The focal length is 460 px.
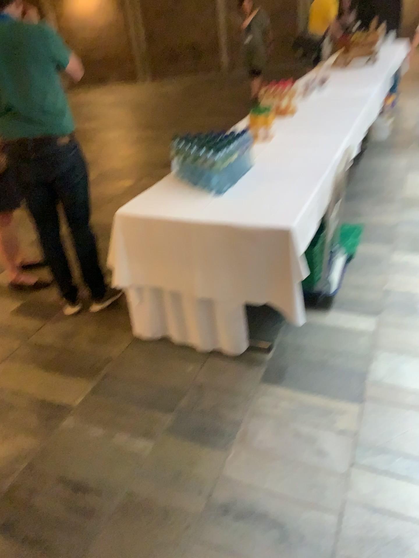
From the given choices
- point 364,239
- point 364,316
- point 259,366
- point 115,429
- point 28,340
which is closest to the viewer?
point 115,429

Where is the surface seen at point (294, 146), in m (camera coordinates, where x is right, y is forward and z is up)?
(0.45, 2.41, 0.66)

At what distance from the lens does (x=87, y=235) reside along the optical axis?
2660mm

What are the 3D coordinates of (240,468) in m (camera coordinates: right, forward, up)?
(0.12, 1.71, -0.72)

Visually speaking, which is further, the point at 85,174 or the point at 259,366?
the point at 85,174

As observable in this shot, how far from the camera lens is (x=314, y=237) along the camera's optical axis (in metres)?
2.20

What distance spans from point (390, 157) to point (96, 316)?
9.91 ft

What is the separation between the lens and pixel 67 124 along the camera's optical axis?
228 cm

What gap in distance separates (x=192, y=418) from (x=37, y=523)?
0.67m

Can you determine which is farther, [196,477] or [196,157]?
[196,157]

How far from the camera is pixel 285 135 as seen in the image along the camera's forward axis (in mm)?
2580

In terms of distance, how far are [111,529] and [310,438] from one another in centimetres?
78

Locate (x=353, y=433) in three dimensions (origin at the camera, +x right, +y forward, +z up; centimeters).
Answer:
(55, 177, -61)

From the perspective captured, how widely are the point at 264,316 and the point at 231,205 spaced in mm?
653

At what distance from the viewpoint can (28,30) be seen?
202 centimetres

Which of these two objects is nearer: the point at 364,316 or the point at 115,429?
the point at 115,429

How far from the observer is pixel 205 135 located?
91.0 inches

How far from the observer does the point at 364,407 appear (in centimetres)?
187

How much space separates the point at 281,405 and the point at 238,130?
1.29 meters

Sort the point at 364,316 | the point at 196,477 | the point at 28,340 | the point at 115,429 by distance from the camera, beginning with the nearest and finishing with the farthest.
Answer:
the point at 196,477 < the point at 115,429 < the point at 364,316 < the point at 28,340

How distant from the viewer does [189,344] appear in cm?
236

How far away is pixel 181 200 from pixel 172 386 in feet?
2.78

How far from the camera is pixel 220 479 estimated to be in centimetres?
168
